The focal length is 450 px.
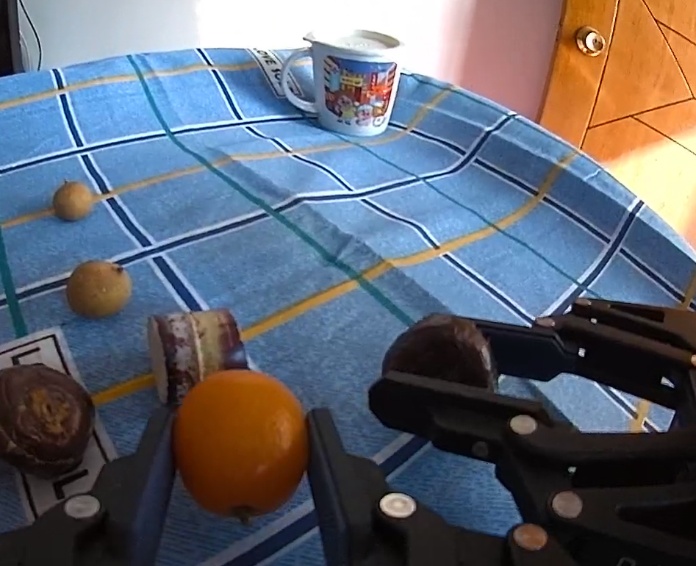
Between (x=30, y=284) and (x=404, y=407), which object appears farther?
(x=30, y=284)

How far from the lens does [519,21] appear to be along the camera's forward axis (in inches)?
34.61

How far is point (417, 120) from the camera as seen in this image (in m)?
0.455

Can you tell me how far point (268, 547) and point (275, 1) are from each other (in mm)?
1226

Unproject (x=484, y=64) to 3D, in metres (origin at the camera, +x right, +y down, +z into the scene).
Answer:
(0.363, -0.530, 0.986)

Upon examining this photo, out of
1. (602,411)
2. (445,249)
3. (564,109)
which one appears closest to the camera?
(602,411)

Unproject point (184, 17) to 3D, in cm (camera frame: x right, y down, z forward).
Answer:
(-42.1, -77.5, 106.7)

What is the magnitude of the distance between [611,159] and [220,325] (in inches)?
41.19

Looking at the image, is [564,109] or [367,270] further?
[564,109]

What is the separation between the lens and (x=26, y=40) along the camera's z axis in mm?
1139

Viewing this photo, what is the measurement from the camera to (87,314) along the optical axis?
16.5cm

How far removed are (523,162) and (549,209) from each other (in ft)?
0.186

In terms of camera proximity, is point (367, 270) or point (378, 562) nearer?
point (378, 562)

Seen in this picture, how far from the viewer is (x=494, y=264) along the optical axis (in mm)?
282

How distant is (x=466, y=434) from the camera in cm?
11.1

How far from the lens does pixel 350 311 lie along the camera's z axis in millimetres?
209

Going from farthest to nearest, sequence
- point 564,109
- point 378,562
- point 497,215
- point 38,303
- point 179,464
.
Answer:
point 564,109 → point 497,215 → point 38,303 → point 179,464 → point 378,562

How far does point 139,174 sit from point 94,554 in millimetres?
278

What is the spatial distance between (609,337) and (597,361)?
11 millimetres

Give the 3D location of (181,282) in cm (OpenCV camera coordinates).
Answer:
(-7.8, -0.1, 20.3)

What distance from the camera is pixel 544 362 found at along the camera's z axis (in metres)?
0.146

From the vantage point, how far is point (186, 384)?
13.5cm

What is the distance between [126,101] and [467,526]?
39.9cm
